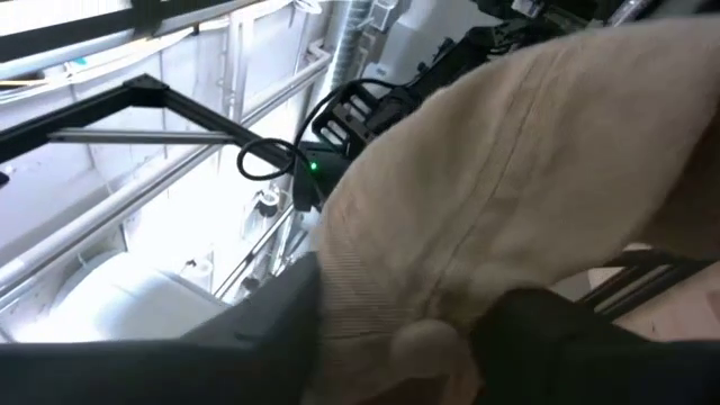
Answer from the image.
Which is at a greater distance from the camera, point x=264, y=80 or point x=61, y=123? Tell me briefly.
Between point x=264, y=80 and point x=61, y=123, the greater distance from the camera belongs to point x=264, y=80.
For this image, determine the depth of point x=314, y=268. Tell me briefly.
The camera is separated from point x=314, y=268 by 0.09 m.
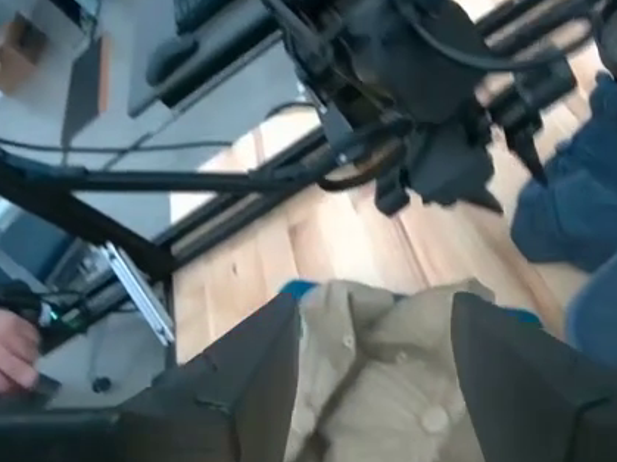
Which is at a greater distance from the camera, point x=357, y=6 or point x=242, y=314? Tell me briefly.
Between point x=357, y=6 and point x=242, y=314, the greater distance from the camera belongs to point x=242, y=314.
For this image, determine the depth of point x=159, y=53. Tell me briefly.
The camera is separated from point x=159, y=53 by 0.90 m.
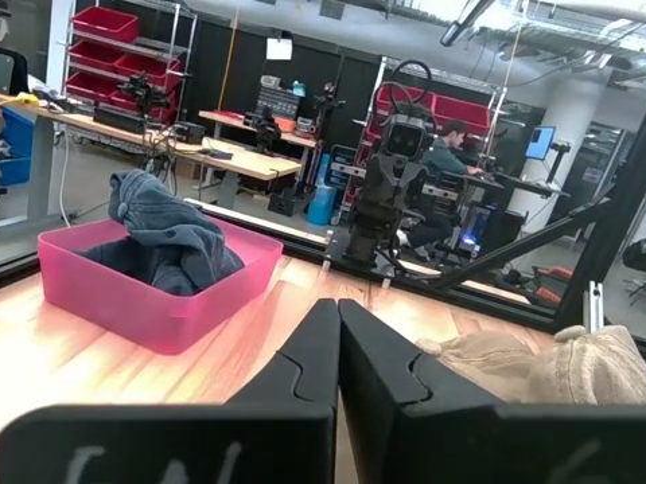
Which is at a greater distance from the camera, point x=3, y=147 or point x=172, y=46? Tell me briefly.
Between point x=3, y=147 and point x=172, y=46, the greater distance from the camera belongs to point x=172, y=46.
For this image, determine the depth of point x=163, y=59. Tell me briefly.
The camera is separated from point x=163, y=59 by 4.79 m.
